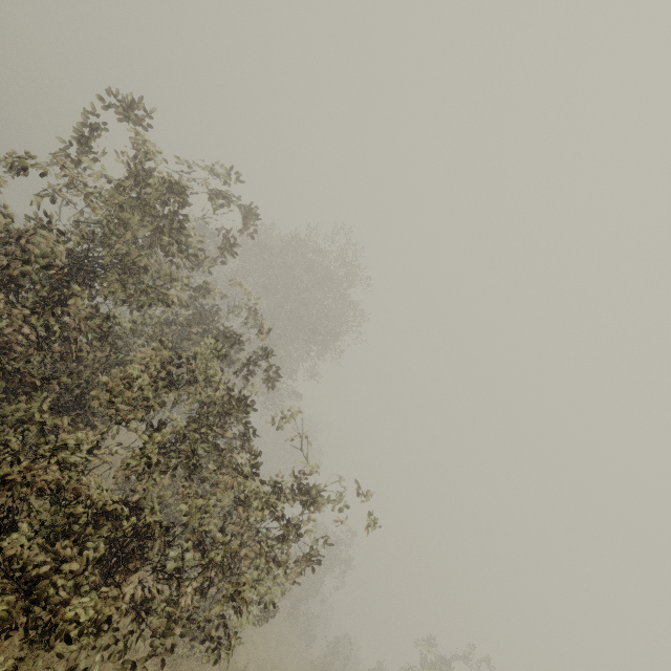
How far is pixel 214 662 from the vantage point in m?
4.95

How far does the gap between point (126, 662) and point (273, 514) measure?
250 cm

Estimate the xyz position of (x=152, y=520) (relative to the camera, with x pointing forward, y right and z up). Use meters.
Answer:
(4.81, -2.62, -2.65)

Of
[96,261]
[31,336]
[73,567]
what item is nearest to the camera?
[73,567]

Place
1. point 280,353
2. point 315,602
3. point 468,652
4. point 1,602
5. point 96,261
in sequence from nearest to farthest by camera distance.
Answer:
point 1,602 → point 96,261 → point 468,652 → point 280,353 → point 315,602

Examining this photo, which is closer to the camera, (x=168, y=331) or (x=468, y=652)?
(x=168, y=331)

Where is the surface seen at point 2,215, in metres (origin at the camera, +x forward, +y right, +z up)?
(5.09, -5.05, 1.82)

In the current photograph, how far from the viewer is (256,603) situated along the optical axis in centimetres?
926

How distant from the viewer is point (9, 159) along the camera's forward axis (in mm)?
4312

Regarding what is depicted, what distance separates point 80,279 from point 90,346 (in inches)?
66.9

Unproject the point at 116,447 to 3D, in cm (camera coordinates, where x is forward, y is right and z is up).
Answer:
(584, -380, -194)

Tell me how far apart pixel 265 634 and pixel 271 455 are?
68.2ft

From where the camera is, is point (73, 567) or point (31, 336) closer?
point (73, 567)

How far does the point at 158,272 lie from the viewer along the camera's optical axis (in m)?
7.02

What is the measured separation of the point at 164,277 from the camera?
711 cm

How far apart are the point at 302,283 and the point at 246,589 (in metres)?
17.9

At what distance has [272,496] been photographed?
553 cm

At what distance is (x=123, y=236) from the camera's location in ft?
20.7

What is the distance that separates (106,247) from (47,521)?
4.40 metres

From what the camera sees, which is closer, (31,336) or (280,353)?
(31,336)
